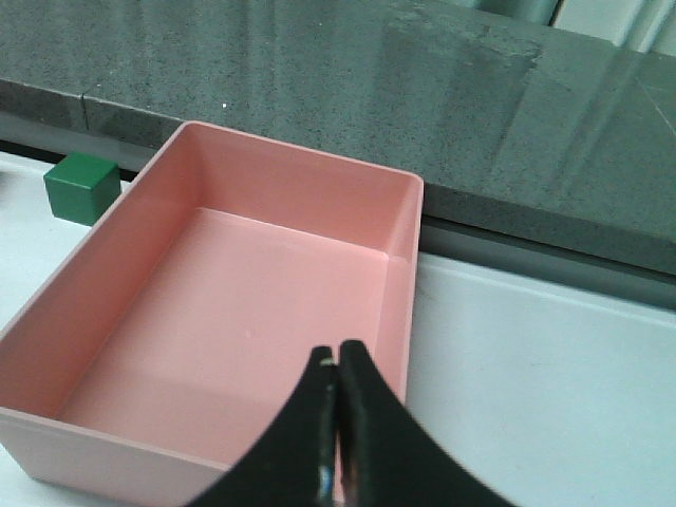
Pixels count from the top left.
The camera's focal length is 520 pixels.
sensor-to-surface at 426,372 distance (mm) = 459
true distance the surface at 260,229 to the surface at 426,372 (mm) = 224
the surface at 260,229 depth (mm) = 552
lens-to-surface at 474,436 distance (mm) = 421
distance from the surface at 51,22 to the surface at 231,351 (mm) = 475
the surface at 585,492 camera distance (mm) = 402
the surface at 231,351 depth value (mm) = 433
the surface at 51,22 distance to camera (mm) = 626
